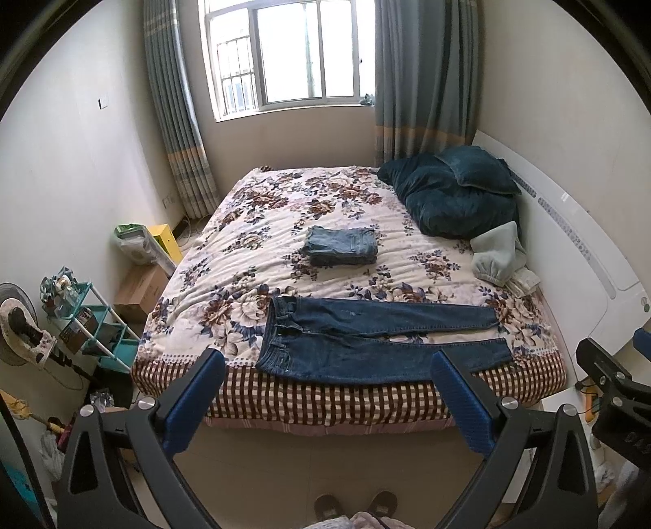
**How distant is the point at [496, 256] from the floral quilt at [325, 204] (millimeters)?**
977

**Estimate depth: the floral quilt at [325, 204]. Measure in millimeters.**
1437

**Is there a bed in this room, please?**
Yes, there is.

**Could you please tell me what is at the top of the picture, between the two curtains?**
It is a window with bright light coming through it.

**From where this photo was taken, how far away is the point at [496, 256] (millimeters)?**
962

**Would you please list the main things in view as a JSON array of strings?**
["bed", "floral bedspread", "spread-out jeans", "folded denim garment", "dark teal bedding", "pale grey cloth", "white headboard", "window", "curtains", "cardboard box", "teal shelf rack", "robot grippers", "pair of shoes"]

